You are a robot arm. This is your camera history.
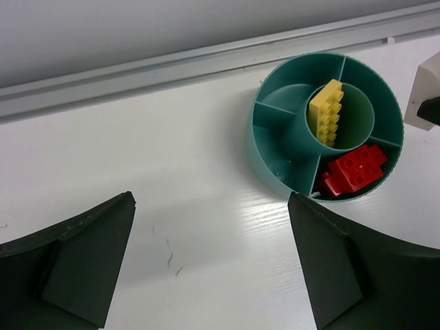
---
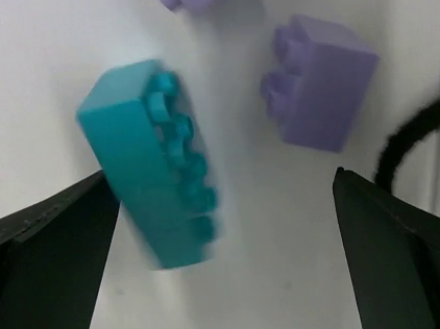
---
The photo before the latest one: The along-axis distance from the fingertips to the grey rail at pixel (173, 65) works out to 27.0 centimeters.
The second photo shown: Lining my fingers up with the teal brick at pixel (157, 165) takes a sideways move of 1.8 centimeters left.
